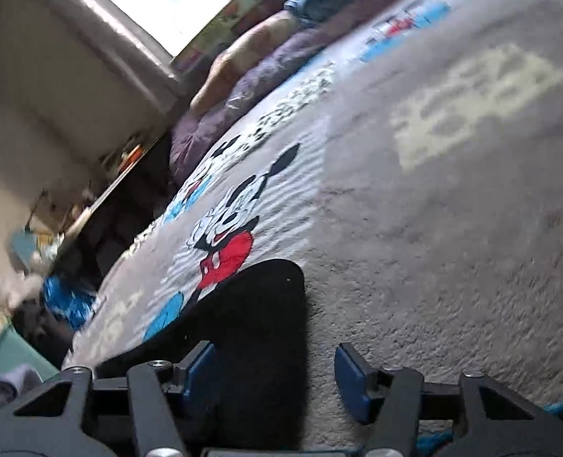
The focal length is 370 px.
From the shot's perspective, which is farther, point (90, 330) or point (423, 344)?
point (90, 330)

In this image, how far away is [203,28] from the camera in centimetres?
148.2

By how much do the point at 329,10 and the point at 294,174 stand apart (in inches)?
35.44

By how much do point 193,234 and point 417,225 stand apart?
16.81 inches

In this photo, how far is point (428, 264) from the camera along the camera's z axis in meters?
0.163

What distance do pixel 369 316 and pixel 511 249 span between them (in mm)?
71

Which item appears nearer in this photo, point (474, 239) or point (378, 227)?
point (474, 239)

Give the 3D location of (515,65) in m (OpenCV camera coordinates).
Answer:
(0.174, -0.126, 0.222)

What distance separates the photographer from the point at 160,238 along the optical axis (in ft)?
2.485

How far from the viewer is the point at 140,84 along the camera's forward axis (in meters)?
1.584

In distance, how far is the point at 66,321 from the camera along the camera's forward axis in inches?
44.85

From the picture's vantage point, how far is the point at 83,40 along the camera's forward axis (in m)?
1.479

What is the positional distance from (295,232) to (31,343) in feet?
4.079

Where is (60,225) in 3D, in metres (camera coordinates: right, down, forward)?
(-1.133, -0.035, 1.694)

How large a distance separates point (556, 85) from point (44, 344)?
142.5cm

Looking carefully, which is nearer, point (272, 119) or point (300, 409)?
point (300, 409)

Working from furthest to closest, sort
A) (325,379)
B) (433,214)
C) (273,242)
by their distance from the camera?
(273,242)
(433,214)
(325,379)

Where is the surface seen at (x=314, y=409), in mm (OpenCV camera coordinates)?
(14, 75, 143)

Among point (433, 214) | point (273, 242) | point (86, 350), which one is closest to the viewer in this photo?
point (433, 214)

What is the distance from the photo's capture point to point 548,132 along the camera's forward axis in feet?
0.514

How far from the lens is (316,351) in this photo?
0.171 m

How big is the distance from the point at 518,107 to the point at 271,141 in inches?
17.20

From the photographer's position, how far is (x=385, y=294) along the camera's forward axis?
0.168m
